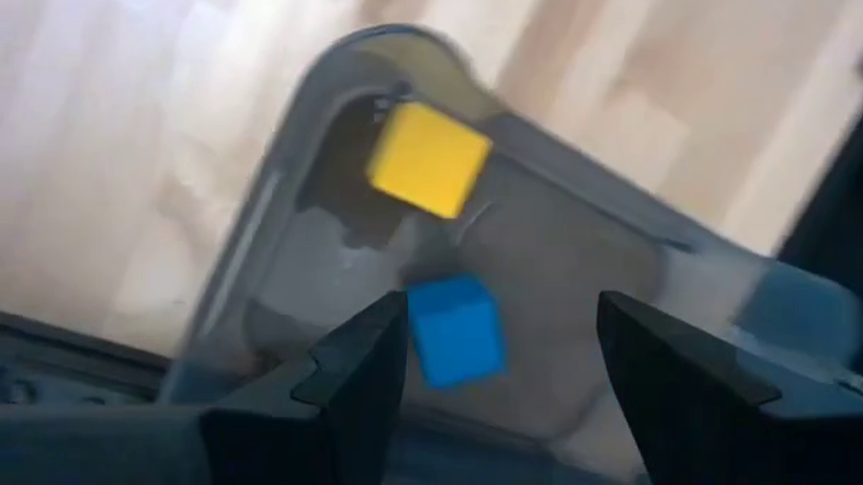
Suppose the gripper slides to the right. Is it moving toward the block at (455, 322)? nope
To reach the block at (455, 322) in this image, which way should the yellow cube at (430, 156) go vertically? down
What's the sideways direction that gets the gripper clear of the yellow cube at (430, 156)? right
fingertips past the block at (455, 322) after moving the gripper 20 mm forward? nope
